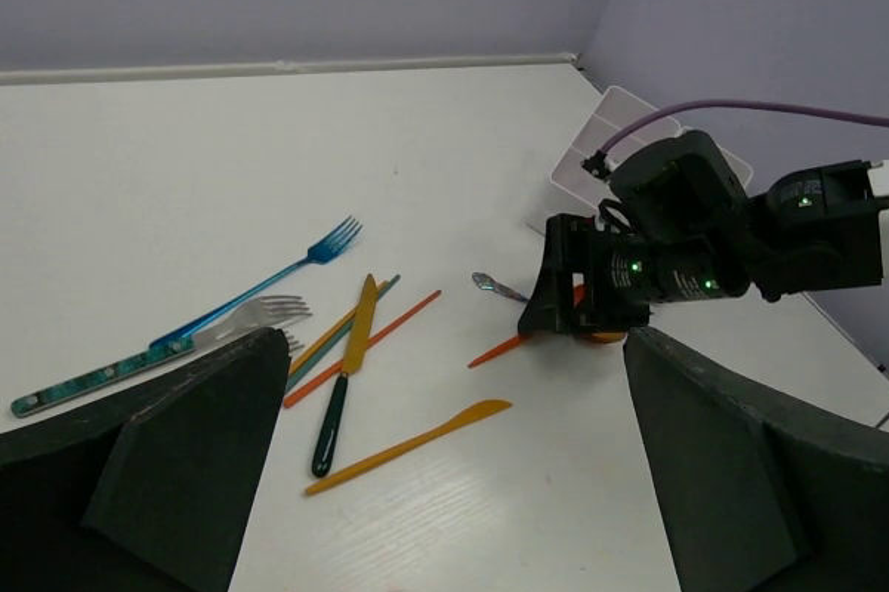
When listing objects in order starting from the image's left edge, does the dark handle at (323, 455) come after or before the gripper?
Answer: before
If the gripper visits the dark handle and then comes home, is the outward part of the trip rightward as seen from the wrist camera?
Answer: no
